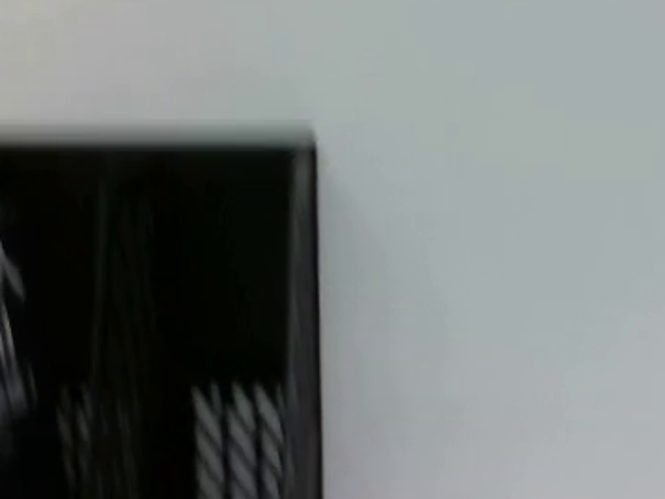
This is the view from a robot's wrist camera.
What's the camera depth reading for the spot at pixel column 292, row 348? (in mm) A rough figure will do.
518 millimetres.
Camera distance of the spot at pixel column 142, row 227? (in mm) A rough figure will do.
566 millimetres.
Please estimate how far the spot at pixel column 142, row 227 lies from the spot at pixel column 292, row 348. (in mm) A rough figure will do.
105 millimetres.
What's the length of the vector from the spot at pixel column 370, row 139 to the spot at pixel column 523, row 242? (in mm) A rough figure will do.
96 millimetres.
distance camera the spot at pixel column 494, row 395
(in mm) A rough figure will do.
602 millimetres.
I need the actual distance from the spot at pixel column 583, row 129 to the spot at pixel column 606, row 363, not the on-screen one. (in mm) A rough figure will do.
124 millimetres.
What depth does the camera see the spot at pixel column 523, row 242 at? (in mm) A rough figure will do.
581 millimetres.
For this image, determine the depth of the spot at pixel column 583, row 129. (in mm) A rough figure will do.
565 millimetres.
